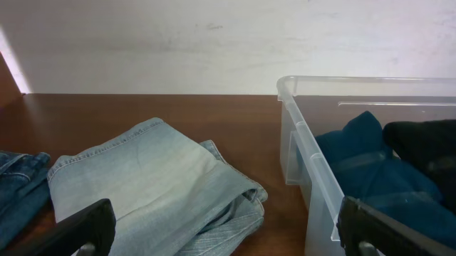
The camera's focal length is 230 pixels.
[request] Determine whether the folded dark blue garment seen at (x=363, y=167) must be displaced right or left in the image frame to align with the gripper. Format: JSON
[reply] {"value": "left"}
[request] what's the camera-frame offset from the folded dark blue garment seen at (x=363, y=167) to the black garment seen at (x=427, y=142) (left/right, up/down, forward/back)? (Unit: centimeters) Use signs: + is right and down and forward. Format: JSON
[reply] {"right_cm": 8.6, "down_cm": -2.7, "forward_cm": 1.5}
